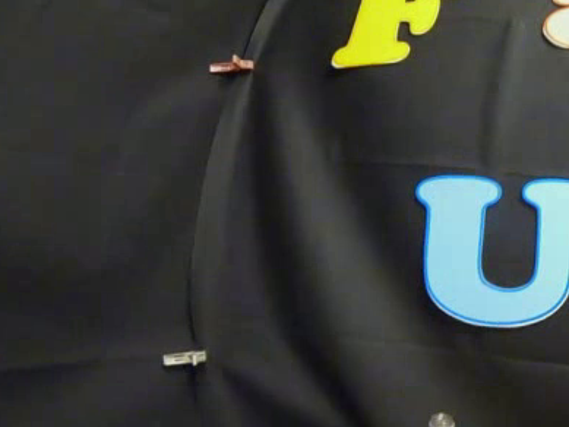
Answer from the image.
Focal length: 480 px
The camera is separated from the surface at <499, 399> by 706 millimetres.
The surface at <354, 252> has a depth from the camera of 939 millimetres.
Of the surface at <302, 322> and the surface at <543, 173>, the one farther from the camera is the surface at <302, 322>.
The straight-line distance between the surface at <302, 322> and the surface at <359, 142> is 438 millimetres.
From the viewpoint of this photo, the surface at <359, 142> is 1000 millimetres away.
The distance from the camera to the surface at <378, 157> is 963 millimetres.
